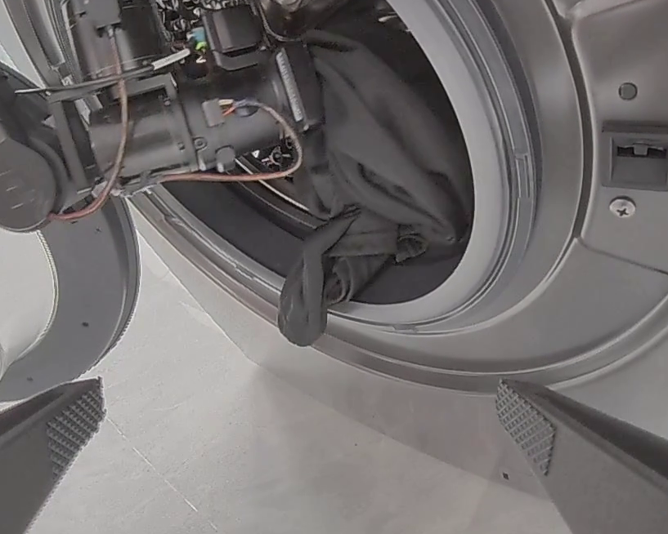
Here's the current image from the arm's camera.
camera to the point at (492, 223) longer than camera to the point at (119, 287)? -> no
What distance is the point at (118, 482) from the camera at? I need it in cm. -> 63.1 cm
Which is farther out, the point at (658, 296) or the point at (488, 282)? -> the point at (488, 282)
Now find how far the point at (119, 287) is from the point at (488, 282). I need it in cm. -> 35.9 cm
